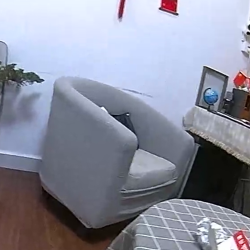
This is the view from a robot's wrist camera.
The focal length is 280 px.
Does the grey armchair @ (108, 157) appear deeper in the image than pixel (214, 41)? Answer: No
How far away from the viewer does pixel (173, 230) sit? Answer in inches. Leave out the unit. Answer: 17.0
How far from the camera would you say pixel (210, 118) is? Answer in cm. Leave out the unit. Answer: 176.3
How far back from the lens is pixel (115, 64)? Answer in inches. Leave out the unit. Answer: 69.5
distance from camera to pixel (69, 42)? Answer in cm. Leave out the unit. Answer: 164.9
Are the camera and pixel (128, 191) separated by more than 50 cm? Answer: Yes
